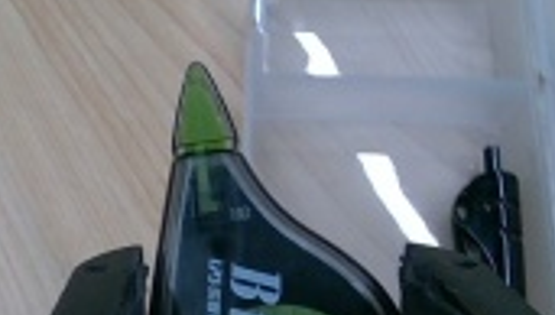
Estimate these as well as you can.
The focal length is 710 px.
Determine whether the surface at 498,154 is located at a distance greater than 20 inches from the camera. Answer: Nope
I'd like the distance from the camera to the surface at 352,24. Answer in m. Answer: Roughly 0.208 metres
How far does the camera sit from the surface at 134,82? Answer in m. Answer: Roughly 0.196 metres
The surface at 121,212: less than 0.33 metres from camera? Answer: Yep
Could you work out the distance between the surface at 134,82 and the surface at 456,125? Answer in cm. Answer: Roughly 8.7 centimetres
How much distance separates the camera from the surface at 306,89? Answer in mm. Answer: Roughly 198 millimetres
